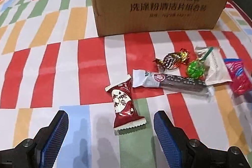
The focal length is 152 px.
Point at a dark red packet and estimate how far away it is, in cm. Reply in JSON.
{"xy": [124, 105], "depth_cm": 15.7}
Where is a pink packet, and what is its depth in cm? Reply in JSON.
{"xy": [239, 77], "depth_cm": 15.3}
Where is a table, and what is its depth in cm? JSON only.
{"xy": [14, 54], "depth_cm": 24.2}
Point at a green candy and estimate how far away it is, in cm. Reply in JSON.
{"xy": [195, 67], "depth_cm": 17.5}
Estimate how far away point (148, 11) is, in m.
0.208
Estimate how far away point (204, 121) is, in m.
0.154
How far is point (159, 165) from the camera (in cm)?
13.3
